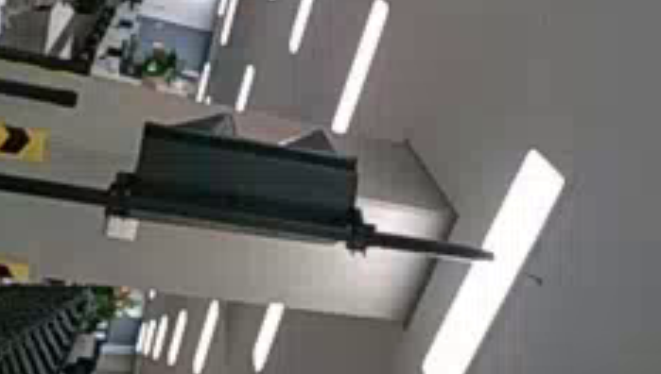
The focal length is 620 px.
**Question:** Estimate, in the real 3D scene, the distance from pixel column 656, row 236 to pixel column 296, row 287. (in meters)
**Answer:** approx. 1.66 m

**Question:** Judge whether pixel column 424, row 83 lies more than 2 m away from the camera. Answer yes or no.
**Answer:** yes

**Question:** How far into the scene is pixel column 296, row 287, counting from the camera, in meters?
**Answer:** approx. 3.06 m

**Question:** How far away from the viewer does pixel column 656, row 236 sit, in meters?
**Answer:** approx. 1.91 m

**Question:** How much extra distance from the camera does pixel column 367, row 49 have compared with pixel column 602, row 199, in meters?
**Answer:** approx. 2.45 m

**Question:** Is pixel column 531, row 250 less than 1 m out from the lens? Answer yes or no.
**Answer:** no

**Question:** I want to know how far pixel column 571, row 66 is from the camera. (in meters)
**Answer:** approx. 2.40 m

